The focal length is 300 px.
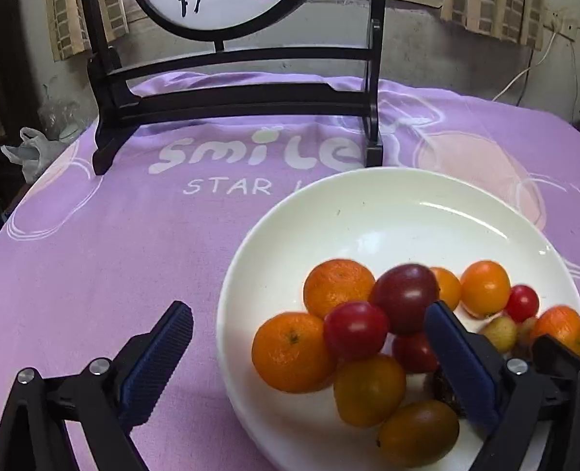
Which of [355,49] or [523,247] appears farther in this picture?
[355,49]

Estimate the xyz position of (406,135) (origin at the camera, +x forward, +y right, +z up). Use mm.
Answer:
(327, 141, 121)

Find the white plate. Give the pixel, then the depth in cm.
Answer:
(362, 205), 23.8 cm

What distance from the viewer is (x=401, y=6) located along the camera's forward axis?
2.117 ft

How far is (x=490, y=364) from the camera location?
6.7cm

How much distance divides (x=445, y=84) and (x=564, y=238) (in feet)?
2.745

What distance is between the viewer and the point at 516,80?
2.277ft

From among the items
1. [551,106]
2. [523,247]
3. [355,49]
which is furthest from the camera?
[551,106]

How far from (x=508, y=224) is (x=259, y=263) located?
0.207 meters

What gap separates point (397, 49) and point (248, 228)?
861 mm

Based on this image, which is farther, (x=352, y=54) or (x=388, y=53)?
(x=388, y=53)

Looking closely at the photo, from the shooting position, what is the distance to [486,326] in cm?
15.6

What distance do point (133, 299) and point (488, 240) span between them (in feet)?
0.959

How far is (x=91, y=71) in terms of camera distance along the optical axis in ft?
0.906

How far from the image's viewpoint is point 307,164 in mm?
293

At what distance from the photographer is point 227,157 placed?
31.1 cm

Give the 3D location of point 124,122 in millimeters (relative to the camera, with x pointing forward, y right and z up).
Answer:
(355, -238, 156)

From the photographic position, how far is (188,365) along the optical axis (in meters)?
0.174
